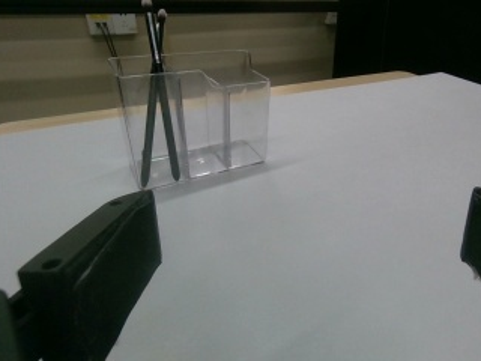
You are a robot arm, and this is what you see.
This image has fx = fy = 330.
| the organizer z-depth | 10.6 inches. |
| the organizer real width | 4.9 inches. |
